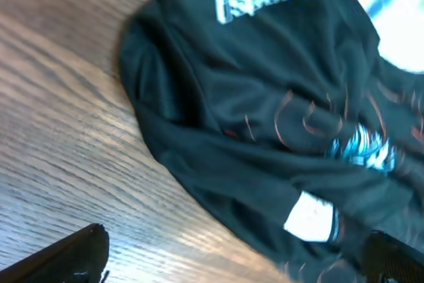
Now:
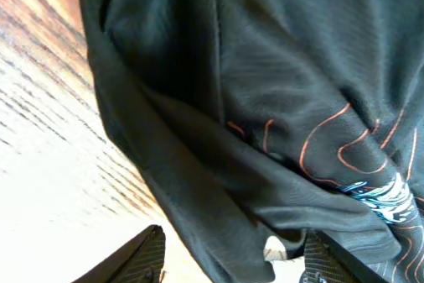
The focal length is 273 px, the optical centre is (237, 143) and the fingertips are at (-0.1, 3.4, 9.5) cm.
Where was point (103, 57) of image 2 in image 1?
[145, 117]
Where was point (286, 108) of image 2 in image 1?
[252, 109]
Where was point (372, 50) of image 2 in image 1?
[297, 57]
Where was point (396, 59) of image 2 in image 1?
[317, 55]
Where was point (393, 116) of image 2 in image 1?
[339, 91]
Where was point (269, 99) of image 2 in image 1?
[238, 107]
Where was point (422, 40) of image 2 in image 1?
[324, 40]
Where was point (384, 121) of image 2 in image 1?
[333, 96]
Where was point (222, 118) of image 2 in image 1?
[219, 129]
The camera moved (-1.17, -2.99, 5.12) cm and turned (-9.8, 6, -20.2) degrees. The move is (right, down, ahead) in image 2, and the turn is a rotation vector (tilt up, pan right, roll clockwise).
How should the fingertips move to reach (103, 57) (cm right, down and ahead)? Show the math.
Same point in image 1: (145, 117)
Lens distortion: small
Corrected for the turn = (145, 117) rotated by (9.8, -6, 20.2) degrees = (132, 29)
Shift in x = 132 − 103 = 29 px
Pixels from centre = 132 − 237 = -105 px
Depth = (focal length × move right − pixels from centre × move ahead) / shift = (273 × (-1.17) − (-105) × 5.12) / 29 = (-319.41 − (-537.6)) / 29 = 218.19 / 29 = 7.5 cm
Right of the camera = (x − centre x) × depth / focal length = (103 − 237) × 7.5 / 273 = -3.7 cm
Down from the camera = (y − centre y) × depth / focal length = (57 − 143) × 7.5 / 273 = -2.4 cm
From the fingertips = (right, down, depth) − fingertips = (-3.7, -2.4, 7.5) − (-0.1, 3.4, 9.5) = (-3.6, -5.8, -2.0) cm
Between the fingers? no
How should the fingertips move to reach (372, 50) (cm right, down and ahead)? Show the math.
Same point in image 1: (297, 57)
Lens distortion: small
Corrected for the turn = (297, 57) rotated by (9.8, -6, 20.2) degrees = (306, 29)
Shift in x = 306 − 372 = -66 px
Pixels from centre = 306 − 237 = 69 px
Depth = (focal length × move right − pixels from centre × move ahead) / shift = (273 × (-1.17) − 69 × 5.12) / (-66) = (-319.41 − 353.28) / (-66) = -672.69 / (-66) = 10.2 cm
Right of the camera = (x − centre x) × depth / focal length = (372 − 237) × 10.2 / 273 = 5.0 cm
Down from the camera = (y − centre y) × depth / focal length = (50 − 143) × 10.2 / 273 = -3.5 cm
From the fingertips = (right, down, depth) − fingertips = (5.0, -3.5, 10.2) − (-0.1, 3.4, 9.5) = (5.1, -6.9, 0.7) cm
Between the fingers? no
